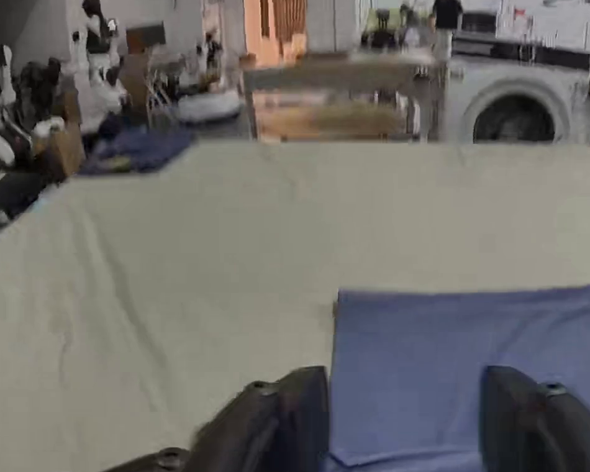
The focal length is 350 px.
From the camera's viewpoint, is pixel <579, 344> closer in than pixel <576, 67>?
Yes
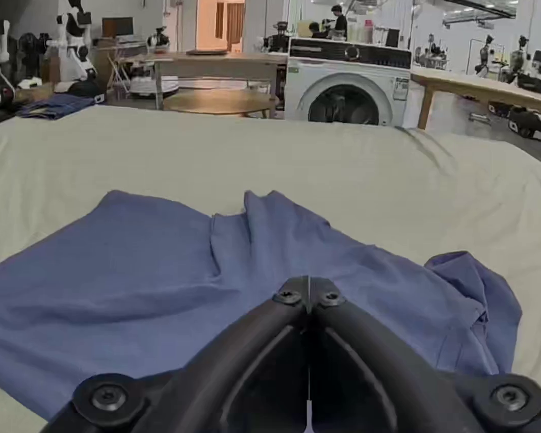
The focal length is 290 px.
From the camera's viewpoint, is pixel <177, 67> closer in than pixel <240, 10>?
Yes
